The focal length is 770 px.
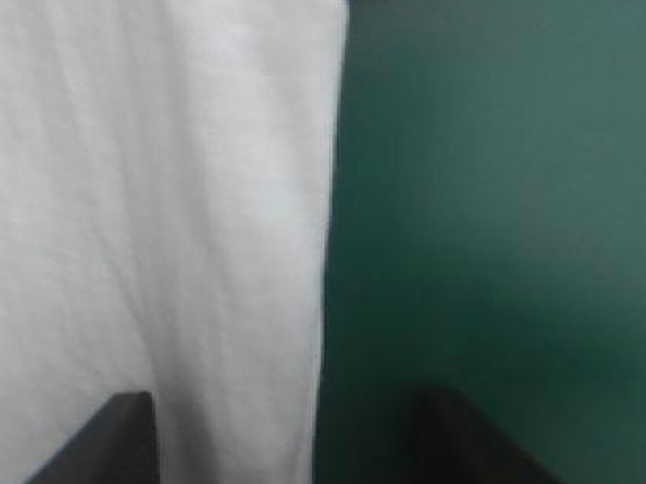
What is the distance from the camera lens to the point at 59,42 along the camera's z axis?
10.6 cm

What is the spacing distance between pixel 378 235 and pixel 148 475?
4.8 centimetres

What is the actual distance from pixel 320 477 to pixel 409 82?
61mm

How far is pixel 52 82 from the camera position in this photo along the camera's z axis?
0.107 metres

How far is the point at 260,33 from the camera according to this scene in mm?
103

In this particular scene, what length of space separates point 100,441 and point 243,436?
0.96 inches

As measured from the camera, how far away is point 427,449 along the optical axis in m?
0.110

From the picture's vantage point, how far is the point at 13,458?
0.118 meters

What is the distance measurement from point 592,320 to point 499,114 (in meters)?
0.032

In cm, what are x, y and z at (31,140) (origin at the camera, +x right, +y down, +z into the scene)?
(-4.2, -1.5, 10.8)

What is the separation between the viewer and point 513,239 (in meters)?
0.110

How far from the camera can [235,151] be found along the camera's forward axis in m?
0.105

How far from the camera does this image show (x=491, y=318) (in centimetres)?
11.3

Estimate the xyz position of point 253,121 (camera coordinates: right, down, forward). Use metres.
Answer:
(-0.009, -0.016, 0.104)

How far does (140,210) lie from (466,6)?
0.053 m

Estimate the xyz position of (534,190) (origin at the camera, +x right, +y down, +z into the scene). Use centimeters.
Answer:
(2.9, -0.7, 10.8)

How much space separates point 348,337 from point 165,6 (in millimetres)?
53

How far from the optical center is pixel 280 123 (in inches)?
4.13
